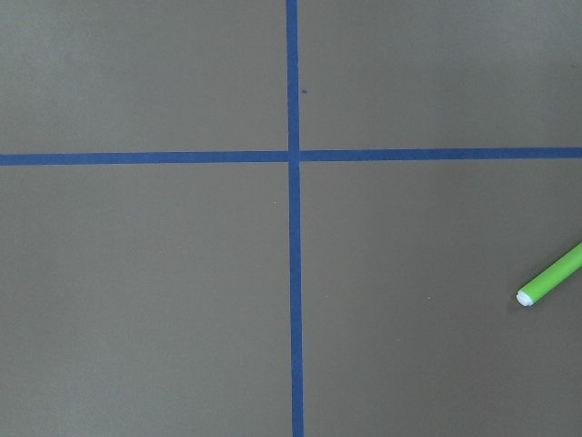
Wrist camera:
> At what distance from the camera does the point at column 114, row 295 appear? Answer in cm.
It's roughly 38.0 cm from the lens.
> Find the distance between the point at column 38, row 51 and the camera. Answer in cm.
Looks like 38.6 cm.
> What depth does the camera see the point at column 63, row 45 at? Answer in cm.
38.6 cm from the camera.
